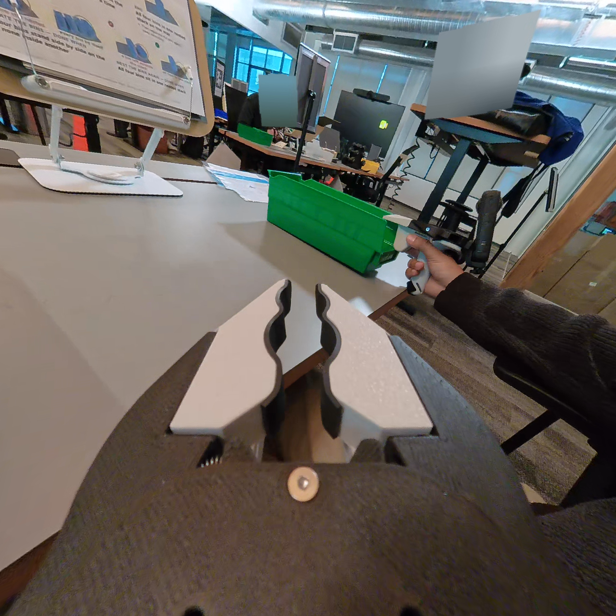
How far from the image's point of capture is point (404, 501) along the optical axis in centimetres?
4.8

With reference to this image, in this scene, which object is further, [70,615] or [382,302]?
[382,302]

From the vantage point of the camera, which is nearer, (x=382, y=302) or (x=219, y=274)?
(x=219, y=274)

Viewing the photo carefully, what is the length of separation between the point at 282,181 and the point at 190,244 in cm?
23.6

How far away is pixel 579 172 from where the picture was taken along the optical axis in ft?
15.816

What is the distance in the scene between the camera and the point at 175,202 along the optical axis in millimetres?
514

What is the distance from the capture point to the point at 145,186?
1.722 feet

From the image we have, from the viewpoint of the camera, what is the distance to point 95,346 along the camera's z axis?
209mm

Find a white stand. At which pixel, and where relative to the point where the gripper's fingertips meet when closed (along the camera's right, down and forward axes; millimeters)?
(100, 176), offset (-386, -229, 327)

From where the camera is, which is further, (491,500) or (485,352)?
(485,352)

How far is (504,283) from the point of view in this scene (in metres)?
2.570

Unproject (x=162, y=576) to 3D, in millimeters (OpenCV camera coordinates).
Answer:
(-22, 41, 40)

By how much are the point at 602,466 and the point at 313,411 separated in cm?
34.3

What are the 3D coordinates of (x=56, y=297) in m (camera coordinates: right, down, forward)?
(-0.232, -0.010, 0.238)

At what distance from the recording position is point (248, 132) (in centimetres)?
247.4

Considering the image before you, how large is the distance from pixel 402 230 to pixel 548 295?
4.427 m

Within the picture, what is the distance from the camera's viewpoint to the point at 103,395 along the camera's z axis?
0.181 m

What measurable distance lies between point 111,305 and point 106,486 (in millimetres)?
249
